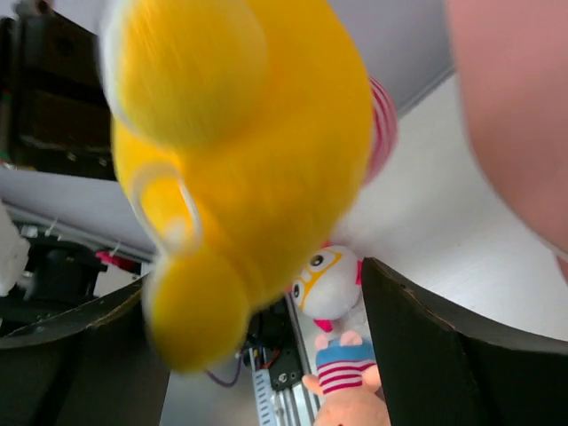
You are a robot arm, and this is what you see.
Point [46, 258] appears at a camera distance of 41.8 cm.
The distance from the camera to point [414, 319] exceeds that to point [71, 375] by 2.7 cm.
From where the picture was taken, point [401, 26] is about 58.7 cm away.
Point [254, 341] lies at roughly 59.8 cm from the camera.
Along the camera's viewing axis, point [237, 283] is 8.8 cm out.
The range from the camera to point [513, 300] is 40.5 cm.
